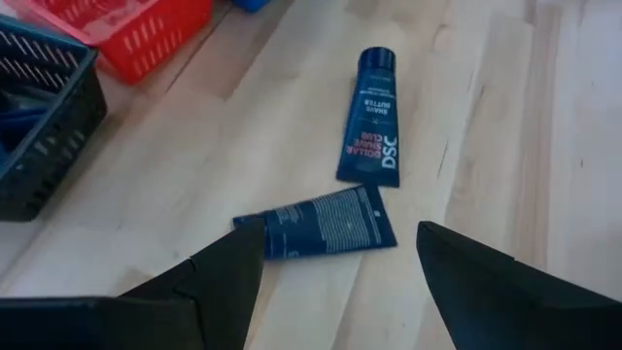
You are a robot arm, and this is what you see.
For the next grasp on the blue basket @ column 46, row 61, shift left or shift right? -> left
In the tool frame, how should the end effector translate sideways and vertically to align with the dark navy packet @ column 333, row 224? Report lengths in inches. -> right: 0.1 inches, then down: 1.5 inches
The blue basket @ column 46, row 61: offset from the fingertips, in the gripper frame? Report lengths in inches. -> left: 7.0 inches, then up: 2.2 inches, then forward: 4.3 inches
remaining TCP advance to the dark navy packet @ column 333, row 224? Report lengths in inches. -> 3.0 inches
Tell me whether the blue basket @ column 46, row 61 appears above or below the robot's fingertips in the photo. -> above
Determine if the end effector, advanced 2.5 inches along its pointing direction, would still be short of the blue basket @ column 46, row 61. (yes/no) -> yes
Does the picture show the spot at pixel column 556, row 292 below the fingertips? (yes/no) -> yes
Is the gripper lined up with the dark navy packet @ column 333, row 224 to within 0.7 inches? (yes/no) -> no
